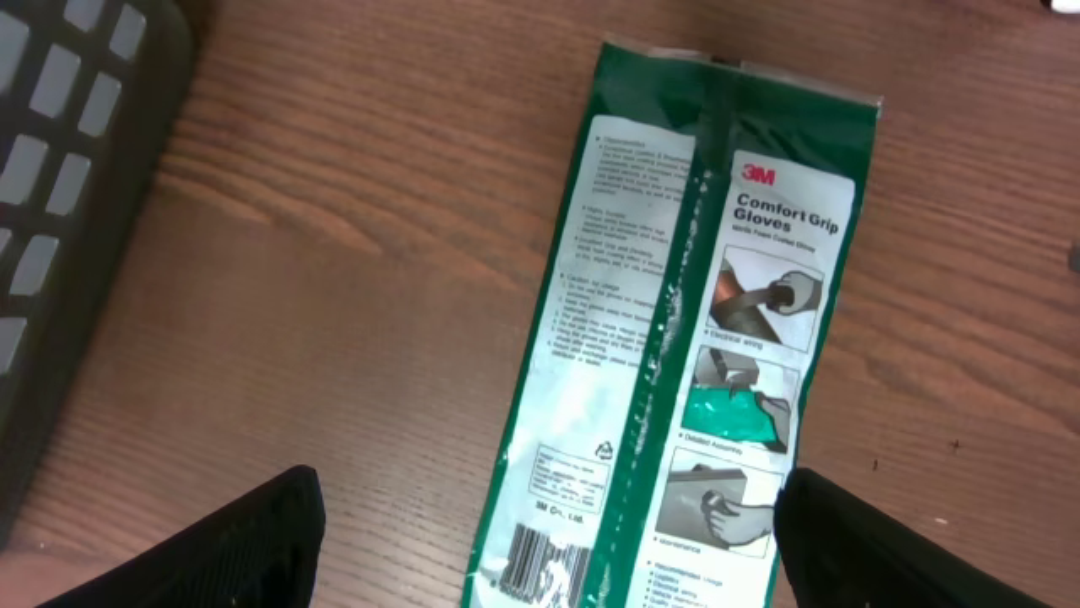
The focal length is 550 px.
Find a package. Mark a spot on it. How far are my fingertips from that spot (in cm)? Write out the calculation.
Where the fingertips would meet: pixel (539, 499), depth ≈ 9.5 cm
Package: pixel (721, 162), depth ≈ 25.6 cm
Ahead = object depth - fingertip depth = 25.6 - 9.5 = 16.1 cm
Right of the fingertips ≈ 8.4 cm
Down from the fingertips ≈ -10.0 cm
Distance = sqrt(ahead^2 + right^2 + down^2) = sqrt(16.1^2 + 8.4^2 + (-10.0)^2) = 20.7 cm
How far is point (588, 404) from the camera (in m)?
0.250
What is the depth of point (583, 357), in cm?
25.2
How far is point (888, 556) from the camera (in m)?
0.066
